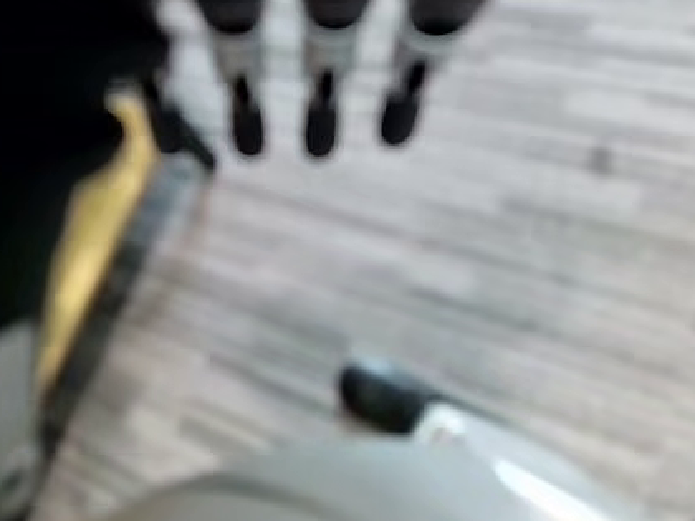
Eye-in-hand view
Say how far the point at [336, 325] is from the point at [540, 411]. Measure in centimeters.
20.5
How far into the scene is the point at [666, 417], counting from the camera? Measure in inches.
19.2
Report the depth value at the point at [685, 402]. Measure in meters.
0.488
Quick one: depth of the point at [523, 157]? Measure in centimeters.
57.0
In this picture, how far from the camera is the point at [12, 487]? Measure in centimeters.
7.3
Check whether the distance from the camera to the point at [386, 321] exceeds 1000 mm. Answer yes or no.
no
